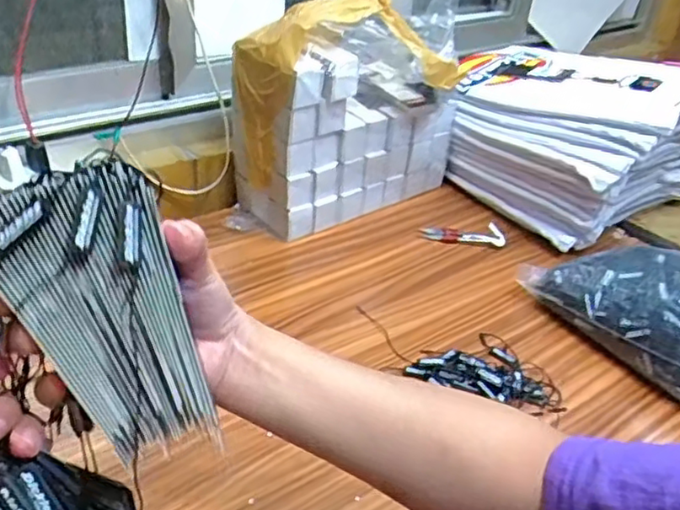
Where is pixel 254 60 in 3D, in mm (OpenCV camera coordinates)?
(-96, -219, 726)

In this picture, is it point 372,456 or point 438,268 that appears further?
point 438,268

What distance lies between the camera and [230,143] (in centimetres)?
84.1

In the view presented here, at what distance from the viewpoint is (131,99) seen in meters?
0.808

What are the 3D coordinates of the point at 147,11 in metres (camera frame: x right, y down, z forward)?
(-0.232, -0.292, 0.771)

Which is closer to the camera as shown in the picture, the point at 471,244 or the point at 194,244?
the point at 194,244

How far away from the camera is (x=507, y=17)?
118.5 centimetres

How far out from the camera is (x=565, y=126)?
77.5 cm

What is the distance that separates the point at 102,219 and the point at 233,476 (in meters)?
0.312

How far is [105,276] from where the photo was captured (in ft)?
0.887

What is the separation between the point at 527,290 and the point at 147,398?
1.809 ft

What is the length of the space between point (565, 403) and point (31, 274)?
505mm

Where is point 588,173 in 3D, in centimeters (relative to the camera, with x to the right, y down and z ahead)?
(28.4, -9.4, 74.7)

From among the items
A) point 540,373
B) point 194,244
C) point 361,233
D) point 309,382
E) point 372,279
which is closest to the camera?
point 194,244

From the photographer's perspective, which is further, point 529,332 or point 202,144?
point 202,144

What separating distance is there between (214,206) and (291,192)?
0.136 metres

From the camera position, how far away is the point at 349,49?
709 millimetres

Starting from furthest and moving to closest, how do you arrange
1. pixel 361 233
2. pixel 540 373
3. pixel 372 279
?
1. pixel 361 233
2. pixel 372 279
3. pixel 540 373

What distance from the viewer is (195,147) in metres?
0.863

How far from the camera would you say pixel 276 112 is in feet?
2.391

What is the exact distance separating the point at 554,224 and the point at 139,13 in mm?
572

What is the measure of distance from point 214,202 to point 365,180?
0.659 feet

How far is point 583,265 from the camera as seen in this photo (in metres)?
0.716
